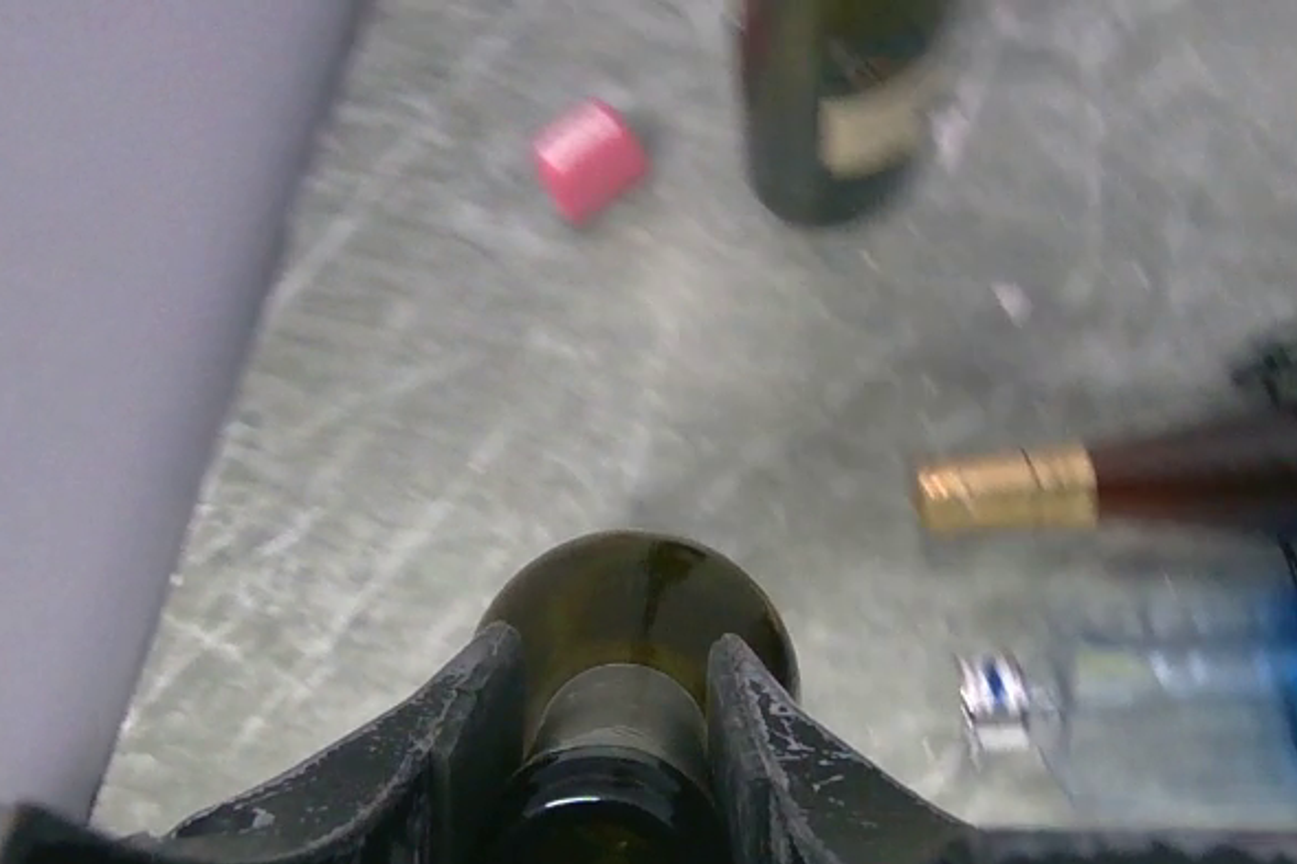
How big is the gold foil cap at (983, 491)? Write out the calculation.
True size ≈ 6.3 cm
Opposite edges: (914, 495), (1094, 485)
Apparent size = √((1094 − 914)² + (495 − 485)²) = 180 px
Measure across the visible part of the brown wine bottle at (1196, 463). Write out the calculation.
True size ≈ 3.6 cm
Opposite edges: (1191, 424), (1205, 525)
Apparent size = √((1205 − 1191)² + (525 − 424)²) = 102 px
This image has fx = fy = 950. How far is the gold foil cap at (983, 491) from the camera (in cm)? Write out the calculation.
Distance from the camera = focal length × true size ÷ apparent size = 950 × 6.3 ÷ 180 = 33.2 cm
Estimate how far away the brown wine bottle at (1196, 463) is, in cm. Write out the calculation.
Distance from the camera = focal length × true size ÷ apparent size = 950 × 3.6 ÷ 102 = 33.5 cm
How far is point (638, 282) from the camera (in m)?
0.421
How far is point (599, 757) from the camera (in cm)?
11.1
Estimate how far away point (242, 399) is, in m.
0.446
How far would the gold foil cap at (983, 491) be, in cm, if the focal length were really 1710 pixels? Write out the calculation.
Distance from the camera = focal length × true size ÷ apparent size = 1710 × 6.3 ÷ 180 = 59.9 cm
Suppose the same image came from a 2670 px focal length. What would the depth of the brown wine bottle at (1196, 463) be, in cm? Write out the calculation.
Distance from the camera = focal length × true size ÷ apparent size = 2670 × 3.6 ÷ 102 = 94.2 cm
